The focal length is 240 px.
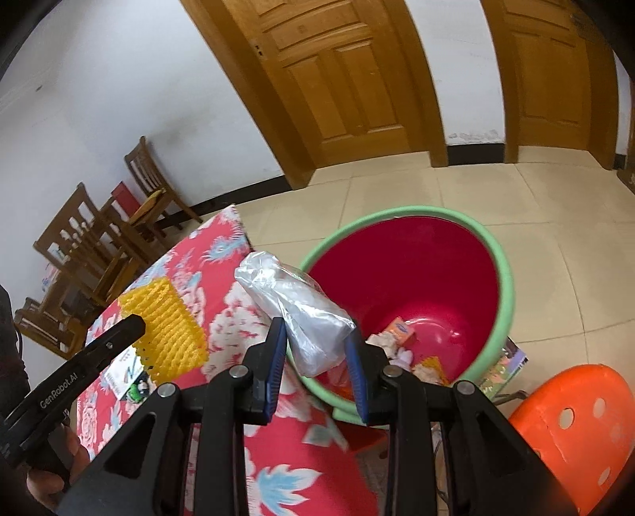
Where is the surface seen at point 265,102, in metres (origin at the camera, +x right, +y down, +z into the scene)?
(-0.286, -0.915, 1.153)

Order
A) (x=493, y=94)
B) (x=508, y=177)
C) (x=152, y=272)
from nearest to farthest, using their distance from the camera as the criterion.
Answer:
1. (x=152, y=272)
2. (x=493, y=94)
3. (x=508, y=177)

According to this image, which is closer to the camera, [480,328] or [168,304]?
[168,304]

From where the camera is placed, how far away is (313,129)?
138.1cm

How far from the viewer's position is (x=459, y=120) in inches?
35.33

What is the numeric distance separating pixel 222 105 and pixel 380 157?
103.0 centimetres

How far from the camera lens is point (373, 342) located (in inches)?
14.51

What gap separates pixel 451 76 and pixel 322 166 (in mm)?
1042

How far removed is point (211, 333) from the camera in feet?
0.86

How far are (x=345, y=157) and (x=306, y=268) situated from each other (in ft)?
4.55

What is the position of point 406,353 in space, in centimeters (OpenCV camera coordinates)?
(15.7, 15.6, 38.0)

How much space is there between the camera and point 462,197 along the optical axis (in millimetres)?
950

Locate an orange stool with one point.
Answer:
(576, 429)

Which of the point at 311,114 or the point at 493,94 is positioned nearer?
the point at 493,94

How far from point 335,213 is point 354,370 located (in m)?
1.19

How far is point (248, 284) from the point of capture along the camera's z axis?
4.97 inches

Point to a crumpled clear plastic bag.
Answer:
(298, 310)

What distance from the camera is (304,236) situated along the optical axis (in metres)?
1.22

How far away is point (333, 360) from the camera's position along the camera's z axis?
0.11 meters
